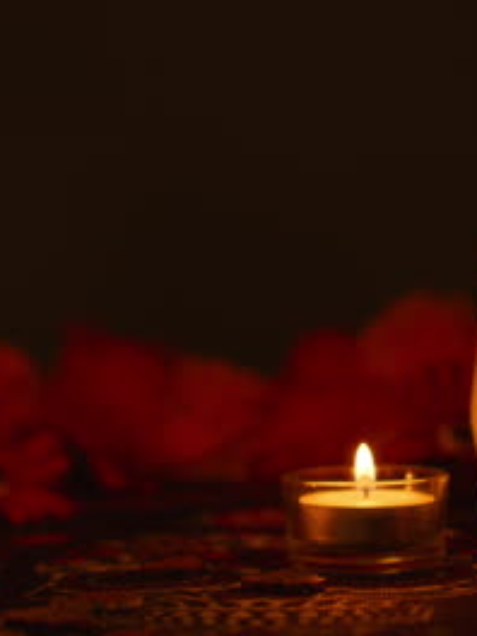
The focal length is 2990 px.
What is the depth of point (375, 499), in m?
0.798
